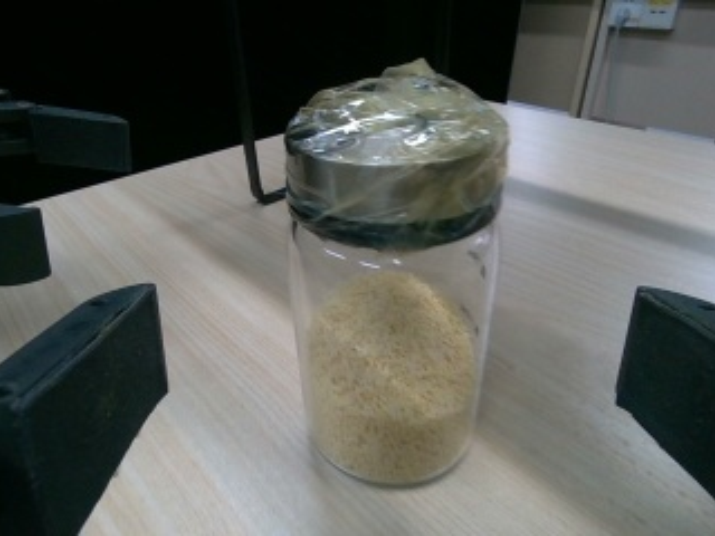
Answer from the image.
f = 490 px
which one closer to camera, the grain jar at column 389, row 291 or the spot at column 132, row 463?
the grain jar at column 389, row 291

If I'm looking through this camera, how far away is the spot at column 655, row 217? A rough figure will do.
about 31 cm

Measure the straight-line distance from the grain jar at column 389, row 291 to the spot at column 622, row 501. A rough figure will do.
about 11 cm

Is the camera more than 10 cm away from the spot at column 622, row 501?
yes

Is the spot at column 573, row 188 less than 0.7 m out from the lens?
yes

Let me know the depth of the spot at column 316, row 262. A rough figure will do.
about 12 cm

